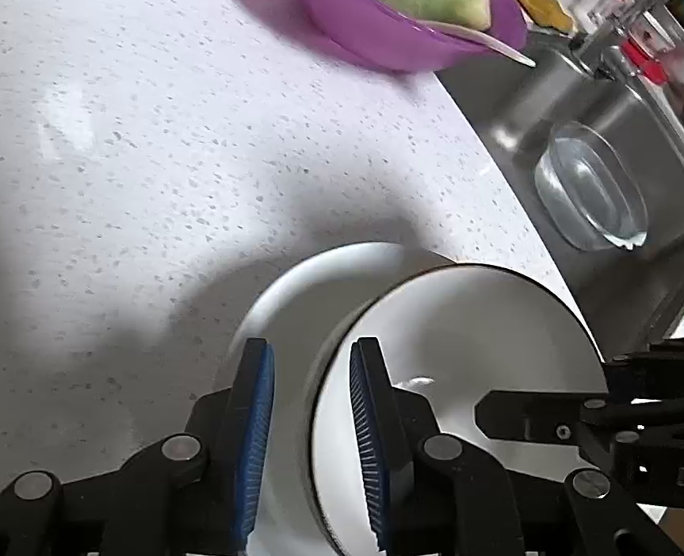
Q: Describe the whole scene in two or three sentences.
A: A black gripper with blue ridged pads reaches over white round dishes on a speckled white counter. A purple bowl with something green in it sits near the far edge of the counter. To the right is a metal sink with a clear container in it.
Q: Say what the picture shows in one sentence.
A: A robotic gripper is positioned over white dishes on a kitchen counter next to a sink.
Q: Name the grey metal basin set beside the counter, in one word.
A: Sink
Q: What's the z-distance of the purple bowl near [349, 15] from the camera, in centimetres?
A: 26.4 cm
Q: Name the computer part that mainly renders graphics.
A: The GPU (graphics processing unit)
Q: How far does the purple bowl near [349, 15] sit from the surface at [148, 96], in centimetres?
A: 12.8 cm
